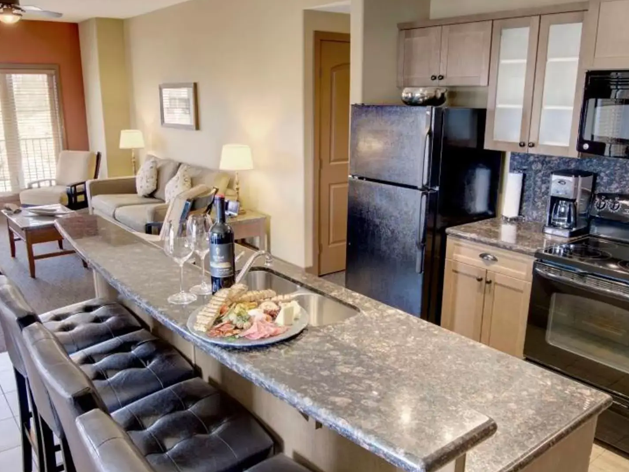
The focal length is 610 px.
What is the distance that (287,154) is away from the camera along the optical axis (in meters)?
5.50

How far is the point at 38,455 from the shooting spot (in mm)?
2230

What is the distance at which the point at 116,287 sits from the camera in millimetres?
2108

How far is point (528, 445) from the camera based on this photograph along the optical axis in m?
1.28

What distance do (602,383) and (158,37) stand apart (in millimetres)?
6537

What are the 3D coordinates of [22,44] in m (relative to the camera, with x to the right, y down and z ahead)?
(-3.92, -2.53, 8.55)

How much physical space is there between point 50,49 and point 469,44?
6.95 metres

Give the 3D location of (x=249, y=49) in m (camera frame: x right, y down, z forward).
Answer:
(-0.60, -1.71, 5.87)

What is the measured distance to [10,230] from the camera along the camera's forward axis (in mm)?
6101

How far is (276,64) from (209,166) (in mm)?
1712

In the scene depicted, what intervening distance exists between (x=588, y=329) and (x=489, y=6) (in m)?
2.15

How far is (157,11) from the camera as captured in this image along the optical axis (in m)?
7.56

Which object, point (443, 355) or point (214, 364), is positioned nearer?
point (443, 355)

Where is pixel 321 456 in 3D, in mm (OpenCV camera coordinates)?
(21, 619, 1636)

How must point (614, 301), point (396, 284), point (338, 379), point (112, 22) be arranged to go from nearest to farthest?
point (338, 379)
point (614, 301)
point (396, 284)
point (112, 22)

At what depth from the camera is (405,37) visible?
13.8 ft

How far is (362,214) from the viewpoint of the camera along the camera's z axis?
4.14 m

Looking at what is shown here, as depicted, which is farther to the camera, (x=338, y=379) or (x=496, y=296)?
(x=496, y=296)

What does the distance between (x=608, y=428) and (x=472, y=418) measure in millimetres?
2098

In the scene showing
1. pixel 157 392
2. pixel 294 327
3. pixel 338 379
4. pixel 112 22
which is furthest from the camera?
pixel 112 22

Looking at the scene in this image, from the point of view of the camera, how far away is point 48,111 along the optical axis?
29.2 feet

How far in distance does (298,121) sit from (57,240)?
2699 mm

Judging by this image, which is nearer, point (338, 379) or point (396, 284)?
point (338, 379)
